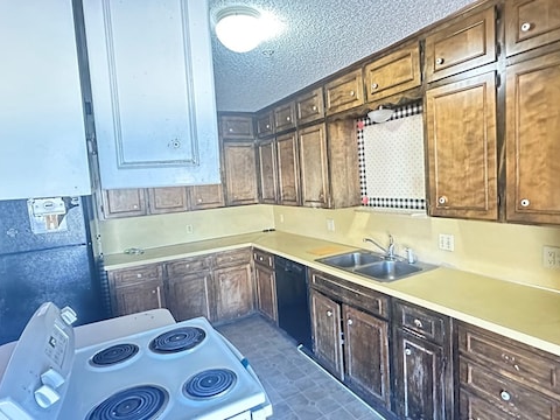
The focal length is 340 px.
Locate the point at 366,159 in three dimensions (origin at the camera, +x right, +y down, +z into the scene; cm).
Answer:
(76, -44, 290)

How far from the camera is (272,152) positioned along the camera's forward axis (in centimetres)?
372

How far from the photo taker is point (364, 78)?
7.68 ft

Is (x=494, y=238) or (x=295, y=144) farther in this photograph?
(x=295, y=144)

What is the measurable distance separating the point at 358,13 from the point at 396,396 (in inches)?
86.8

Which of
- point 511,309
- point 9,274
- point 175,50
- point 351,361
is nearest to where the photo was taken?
point 175,50

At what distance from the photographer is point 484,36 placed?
158 centimetres

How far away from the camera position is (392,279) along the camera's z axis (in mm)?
2163

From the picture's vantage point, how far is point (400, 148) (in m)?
2.57

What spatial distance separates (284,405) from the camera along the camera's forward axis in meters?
2.45

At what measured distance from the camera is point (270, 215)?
15.2ft

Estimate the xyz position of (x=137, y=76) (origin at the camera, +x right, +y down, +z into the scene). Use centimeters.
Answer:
(-34, -32, 83)

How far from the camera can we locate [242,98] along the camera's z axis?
10.7ft

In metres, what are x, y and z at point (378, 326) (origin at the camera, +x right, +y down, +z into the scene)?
(0.64, 0.75, 2.16)

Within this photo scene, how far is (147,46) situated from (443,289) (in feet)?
6.16

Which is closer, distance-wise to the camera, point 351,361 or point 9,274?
point 9,274

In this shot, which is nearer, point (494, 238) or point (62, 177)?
point (62, 177)

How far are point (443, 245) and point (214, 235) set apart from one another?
282 centimetres

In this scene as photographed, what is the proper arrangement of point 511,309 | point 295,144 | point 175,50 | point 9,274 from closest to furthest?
point 175,50, point 511,309, point 9,274, point 295,144

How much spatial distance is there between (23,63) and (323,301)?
7.91ft

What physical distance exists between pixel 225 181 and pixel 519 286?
3057 mm

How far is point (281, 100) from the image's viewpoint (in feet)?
11.1
